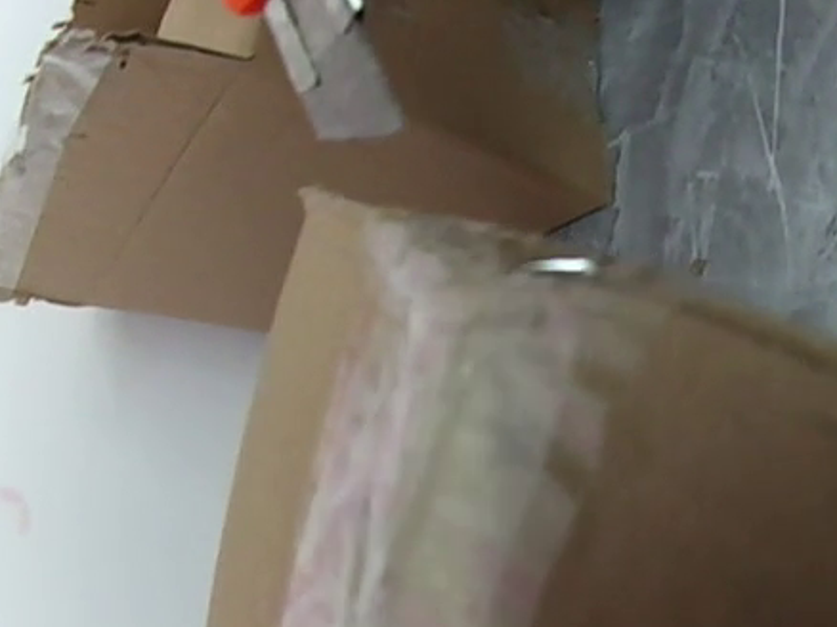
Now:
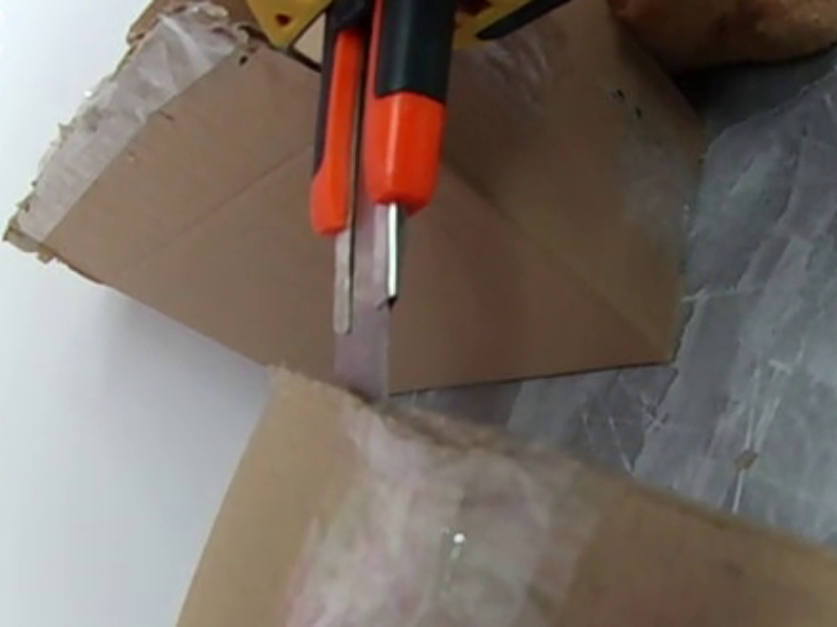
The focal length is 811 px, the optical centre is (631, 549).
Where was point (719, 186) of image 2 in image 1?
[618, 36]
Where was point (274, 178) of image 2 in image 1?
[191, 153]
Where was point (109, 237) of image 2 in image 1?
[73, 259]
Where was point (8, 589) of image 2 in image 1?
[77, 611]
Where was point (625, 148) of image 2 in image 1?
[511, 26]
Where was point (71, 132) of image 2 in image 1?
[4, 182]
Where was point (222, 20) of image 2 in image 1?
[91, 39]
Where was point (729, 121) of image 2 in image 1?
out of view
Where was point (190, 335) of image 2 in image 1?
[186, 328]
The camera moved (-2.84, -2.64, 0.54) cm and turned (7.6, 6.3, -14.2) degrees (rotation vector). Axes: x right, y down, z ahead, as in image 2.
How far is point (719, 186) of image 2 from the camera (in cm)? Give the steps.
In image 1: (618, 36)
Lens distortion: too large to triangulate
Depth by eye: about 32.8 cm
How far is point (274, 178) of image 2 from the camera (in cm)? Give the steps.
In image 1: (191, 153)
Lens distortion: too large to triangulate
Depth by eye: about 21.9 cm
